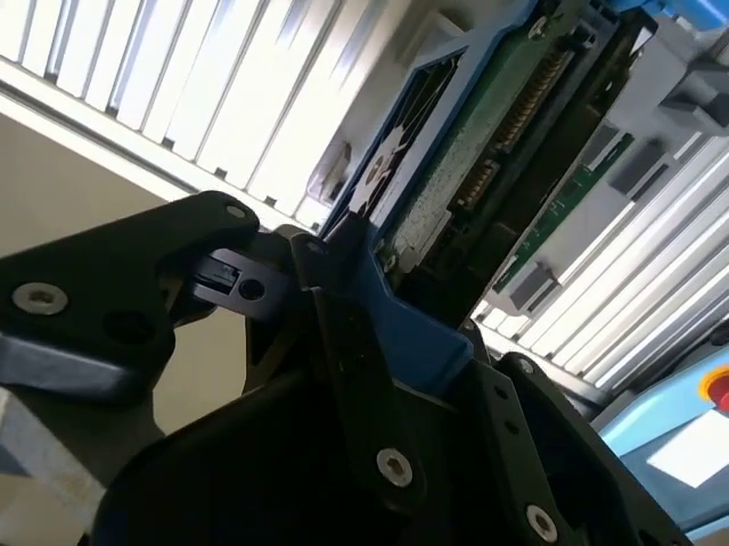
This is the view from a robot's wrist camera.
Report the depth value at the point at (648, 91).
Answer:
28.5 centimeters
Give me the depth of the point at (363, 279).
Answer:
12.5 centimeters
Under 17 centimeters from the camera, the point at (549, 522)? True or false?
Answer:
true
